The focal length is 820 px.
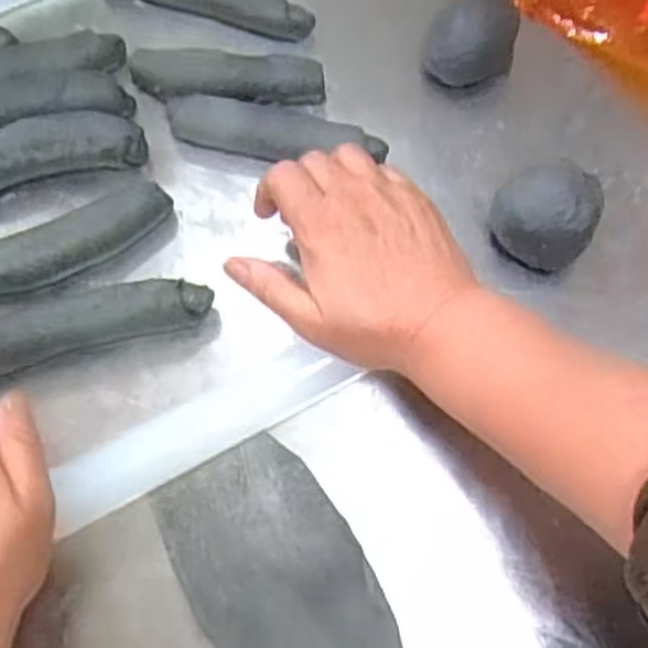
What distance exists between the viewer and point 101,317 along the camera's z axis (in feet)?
1.409

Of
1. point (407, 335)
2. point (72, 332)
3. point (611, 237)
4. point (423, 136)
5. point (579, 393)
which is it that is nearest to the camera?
point (579, 393)

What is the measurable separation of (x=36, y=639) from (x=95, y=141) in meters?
0.276

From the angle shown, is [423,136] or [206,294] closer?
[206,294]

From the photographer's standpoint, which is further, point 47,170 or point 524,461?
point 47,170

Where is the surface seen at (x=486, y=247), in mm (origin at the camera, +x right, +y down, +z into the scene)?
(94, -44, 470)

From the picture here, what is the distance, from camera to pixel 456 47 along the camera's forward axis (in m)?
0.508

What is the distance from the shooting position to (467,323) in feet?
1.217

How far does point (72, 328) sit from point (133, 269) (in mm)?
58

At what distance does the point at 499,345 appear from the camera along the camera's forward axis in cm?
35.6

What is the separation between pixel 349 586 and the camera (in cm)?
38.3

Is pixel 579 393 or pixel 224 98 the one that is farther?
pixel 224 98

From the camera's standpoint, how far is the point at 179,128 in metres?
0.498

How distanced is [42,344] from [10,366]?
21 mm

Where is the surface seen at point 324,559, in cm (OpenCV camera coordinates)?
(0.0, 11.4, 39.1)

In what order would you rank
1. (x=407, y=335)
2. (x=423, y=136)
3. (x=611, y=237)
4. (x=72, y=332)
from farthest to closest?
(x=423, y=136) > (x=611, y=237) > (x=72, y=332) > (x=407, y=335)

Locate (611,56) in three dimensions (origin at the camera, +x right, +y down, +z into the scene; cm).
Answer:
(18.5, -17.2, 52.7)

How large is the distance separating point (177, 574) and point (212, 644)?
37 millimetres

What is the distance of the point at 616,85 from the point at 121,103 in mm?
312

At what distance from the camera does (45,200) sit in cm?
49.1

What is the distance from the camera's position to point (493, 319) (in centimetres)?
36.8

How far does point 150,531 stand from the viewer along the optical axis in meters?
0.403

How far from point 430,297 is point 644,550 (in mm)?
151
